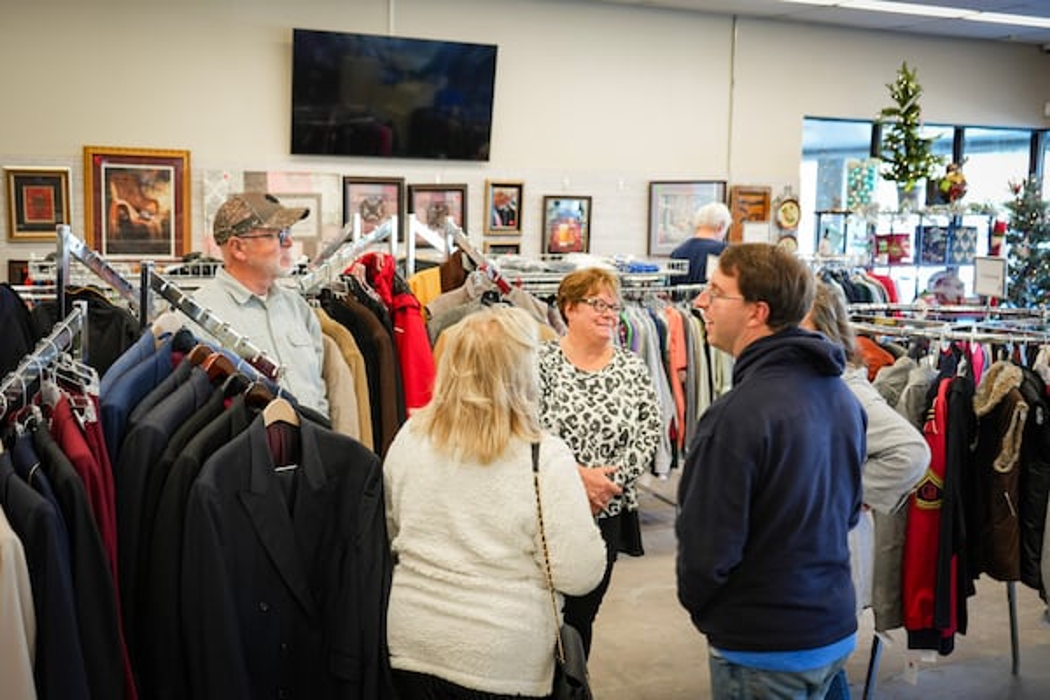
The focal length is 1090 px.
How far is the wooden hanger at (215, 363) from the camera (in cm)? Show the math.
Opposite edges: (206, 353), (228, 377)
Physical span ≈ 7.8 cm
Apparent span = sqrt((228 - 206)^2 + (377 - 353)^2) = 33 px
Depth = focal length * physical span / apparent span = 1090 * 7.8 / 33 = 257.6 cm
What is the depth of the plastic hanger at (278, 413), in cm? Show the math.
Opposite edges: (261, 414), (297, 415)
Physical span ≈ 7.6 cm
Apparent span = sqrt((297 - 261)^2 + (415 - 414)^2) = 36 px
Depth = focal length * physical span / apparent span = 1090 * 7.6 / 36 = 230.1 cm
